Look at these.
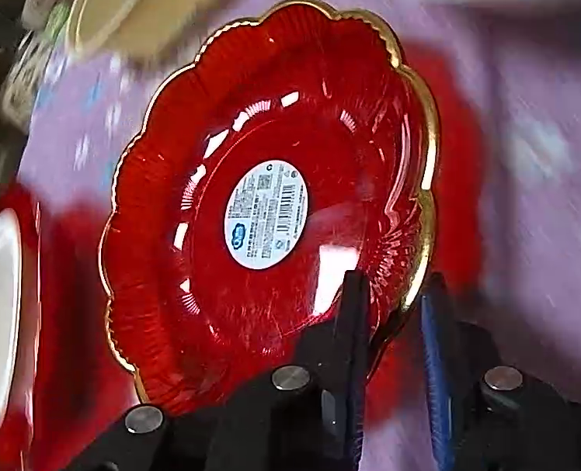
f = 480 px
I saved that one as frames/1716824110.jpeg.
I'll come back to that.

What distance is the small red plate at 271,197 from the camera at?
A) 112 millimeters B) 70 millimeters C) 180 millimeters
C) 180 millimeters
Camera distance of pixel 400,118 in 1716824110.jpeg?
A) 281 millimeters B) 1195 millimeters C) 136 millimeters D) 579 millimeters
C) 136 millimeters
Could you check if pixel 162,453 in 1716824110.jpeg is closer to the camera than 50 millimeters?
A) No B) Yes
A) No
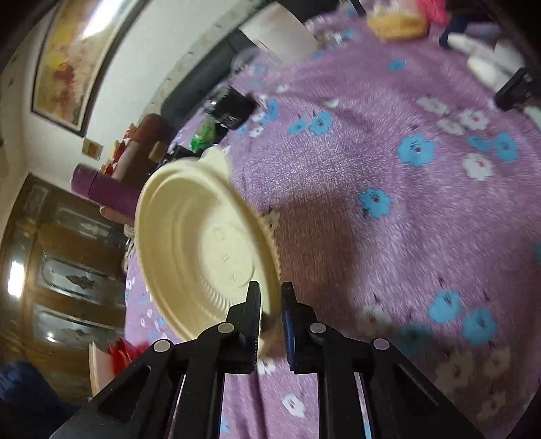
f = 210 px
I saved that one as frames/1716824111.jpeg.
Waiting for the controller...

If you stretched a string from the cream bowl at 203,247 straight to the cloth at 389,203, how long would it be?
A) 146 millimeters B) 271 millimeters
A) 146 millimeters
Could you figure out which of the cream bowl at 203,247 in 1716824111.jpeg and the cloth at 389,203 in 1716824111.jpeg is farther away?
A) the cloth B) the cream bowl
B) the cream bowl
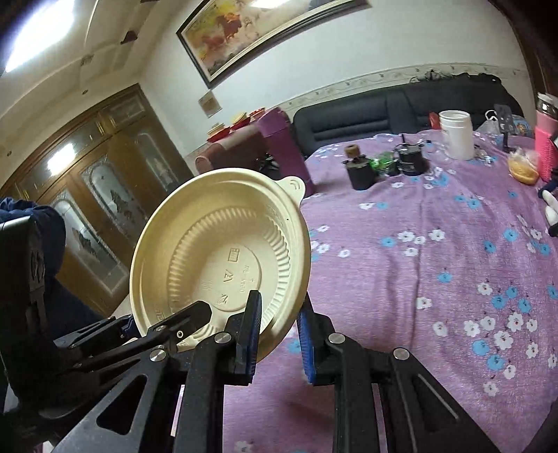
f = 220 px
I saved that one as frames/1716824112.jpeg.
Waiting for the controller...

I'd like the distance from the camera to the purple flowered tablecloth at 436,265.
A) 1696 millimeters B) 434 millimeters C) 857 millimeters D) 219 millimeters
D) 219 millimeters
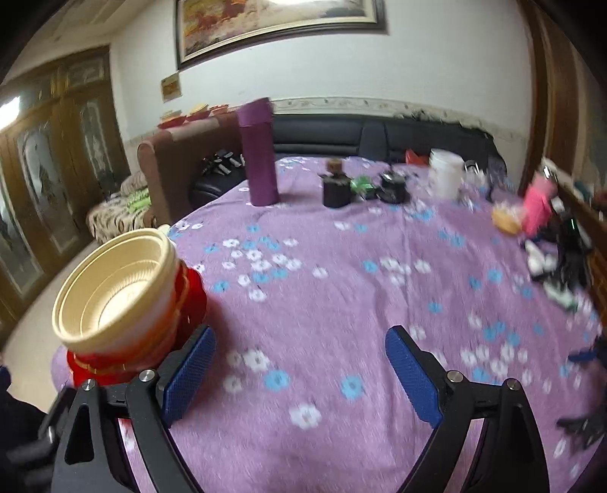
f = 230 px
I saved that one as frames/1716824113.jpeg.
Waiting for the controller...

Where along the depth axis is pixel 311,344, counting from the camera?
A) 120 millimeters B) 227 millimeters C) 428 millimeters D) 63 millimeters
B) 227 millimeters
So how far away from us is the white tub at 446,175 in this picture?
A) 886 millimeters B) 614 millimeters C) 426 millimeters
C) 426 millimeters
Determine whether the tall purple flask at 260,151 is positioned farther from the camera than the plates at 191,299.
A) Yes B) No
A) Yes
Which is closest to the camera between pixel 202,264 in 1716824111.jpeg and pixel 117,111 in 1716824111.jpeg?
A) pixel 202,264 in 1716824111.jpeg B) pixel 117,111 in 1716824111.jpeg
A) pixel 202,264 in 1716824111.jpeg
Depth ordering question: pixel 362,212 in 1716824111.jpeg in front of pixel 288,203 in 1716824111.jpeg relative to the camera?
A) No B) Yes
B) Yes
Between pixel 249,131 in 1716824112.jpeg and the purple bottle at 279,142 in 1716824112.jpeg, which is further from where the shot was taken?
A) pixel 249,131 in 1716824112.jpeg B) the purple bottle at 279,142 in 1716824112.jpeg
A) pixel 249,131 in 1716824112.jpeg
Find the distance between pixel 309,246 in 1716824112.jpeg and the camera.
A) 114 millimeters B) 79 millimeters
A) 114 millimeters
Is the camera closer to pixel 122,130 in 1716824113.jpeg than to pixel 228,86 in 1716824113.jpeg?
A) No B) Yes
A) No
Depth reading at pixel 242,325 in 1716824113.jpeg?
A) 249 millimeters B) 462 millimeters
A) 249 millimeters
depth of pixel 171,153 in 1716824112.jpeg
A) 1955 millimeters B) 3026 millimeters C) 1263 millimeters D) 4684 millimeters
B) 3026 millimeters
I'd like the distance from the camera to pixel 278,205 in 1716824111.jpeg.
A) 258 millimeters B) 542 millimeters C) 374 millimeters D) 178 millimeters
D) 178 millimeters
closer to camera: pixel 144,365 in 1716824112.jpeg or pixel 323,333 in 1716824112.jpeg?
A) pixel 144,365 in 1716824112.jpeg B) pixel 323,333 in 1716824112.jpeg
A) pixel 144,365 in 1716824112.jpeg
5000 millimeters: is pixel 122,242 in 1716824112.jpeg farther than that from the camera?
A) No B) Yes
A) No
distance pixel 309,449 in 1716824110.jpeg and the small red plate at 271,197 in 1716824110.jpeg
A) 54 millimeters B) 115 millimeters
B) 115 millimeters
